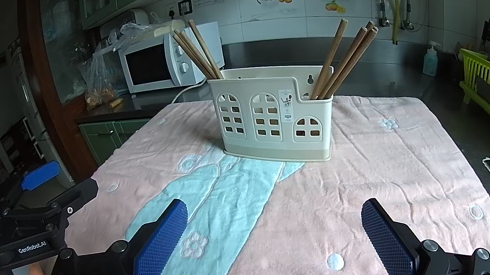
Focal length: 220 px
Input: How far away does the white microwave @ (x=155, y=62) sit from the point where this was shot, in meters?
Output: 0.810 meters
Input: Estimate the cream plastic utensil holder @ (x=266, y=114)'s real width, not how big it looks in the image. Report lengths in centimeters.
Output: 18.5 centimeters
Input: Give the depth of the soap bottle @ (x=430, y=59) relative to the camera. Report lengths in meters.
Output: 0.743 meters
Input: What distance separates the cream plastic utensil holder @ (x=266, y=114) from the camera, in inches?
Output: 12.9 inches
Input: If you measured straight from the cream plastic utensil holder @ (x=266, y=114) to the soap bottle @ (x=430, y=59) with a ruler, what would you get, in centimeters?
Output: 88.7 centimeters
